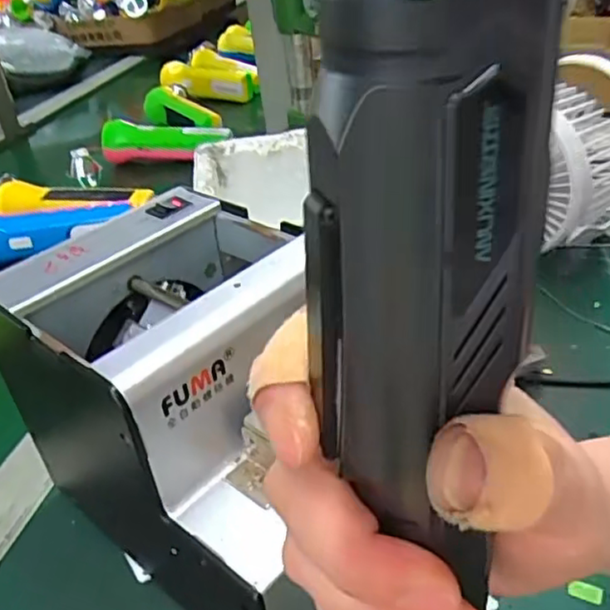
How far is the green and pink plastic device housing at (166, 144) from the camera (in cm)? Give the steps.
Opposite edges: (102, 126), (231, 137)
Real size ≈ 15.4 cm
Size in pixels = √((231 − 102)² + (137 − 126)²) = 129 px
Focal length ≈ 650 px
Distance = focal length × real size / size in pixels = 650 × 15.4 / 129 = 77.6 cm
